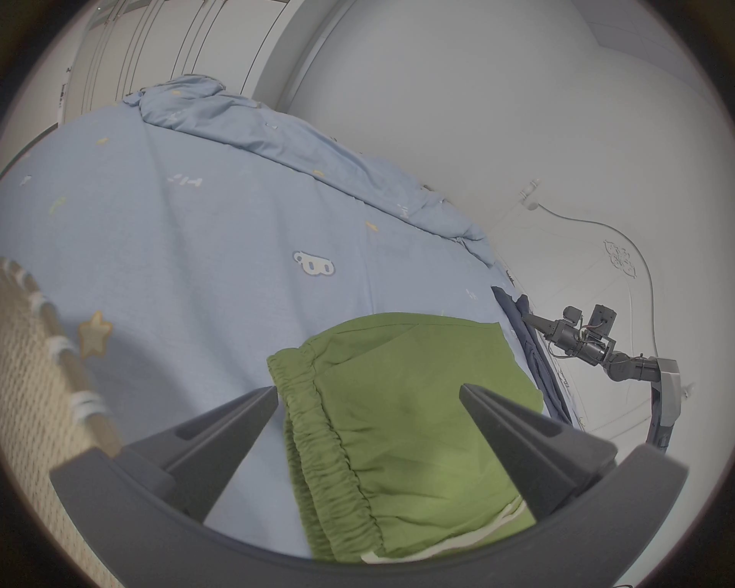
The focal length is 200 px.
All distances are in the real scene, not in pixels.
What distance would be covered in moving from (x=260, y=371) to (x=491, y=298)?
634 mm

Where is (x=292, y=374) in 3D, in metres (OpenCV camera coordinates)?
(-0.053, 0.056, 0.126)

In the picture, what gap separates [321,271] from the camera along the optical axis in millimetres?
225

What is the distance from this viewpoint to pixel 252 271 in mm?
172

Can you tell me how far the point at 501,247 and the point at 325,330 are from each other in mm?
1330

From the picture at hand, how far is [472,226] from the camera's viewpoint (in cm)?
74.8

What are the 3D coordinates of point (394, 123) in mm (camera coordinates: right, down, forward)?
(171, -1146, 1074)

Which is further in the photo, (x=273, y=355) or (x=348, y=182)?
(x=348, y=182)

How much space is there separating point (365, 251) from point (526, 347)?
0.554 metres

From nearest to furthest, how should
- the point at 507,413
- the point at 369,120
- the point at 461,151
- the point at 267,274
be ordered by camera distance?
the point at 507,413, the point at 267,274, the point at 369,120, the point at 461,151

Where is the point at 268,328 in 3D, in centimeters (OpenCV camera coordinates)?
(-8.2, 2.8, 15.0)

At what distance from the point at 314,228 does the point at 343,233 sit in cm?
4.9

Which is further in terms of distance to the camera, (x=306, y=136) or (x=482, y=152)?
(x=482, y=152)

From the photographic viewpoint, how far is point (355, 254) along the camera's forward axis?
28.3 centimetres

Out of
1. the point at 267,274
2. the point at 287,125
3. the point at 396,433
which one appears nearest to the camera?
the point at 396,433

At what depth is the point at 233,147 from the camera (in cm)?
29.1

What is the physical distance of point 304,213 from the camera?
27.9cm

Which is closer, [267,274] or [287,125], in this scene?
[267,274]

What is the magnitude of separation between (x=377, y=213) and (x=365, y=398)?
1.331ft

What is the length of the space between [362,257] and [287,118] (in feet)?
1.581

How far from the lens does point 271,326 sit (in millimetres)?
153

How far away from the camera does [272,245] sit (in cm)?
20.7

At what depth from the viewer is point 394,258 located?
0.345 metres
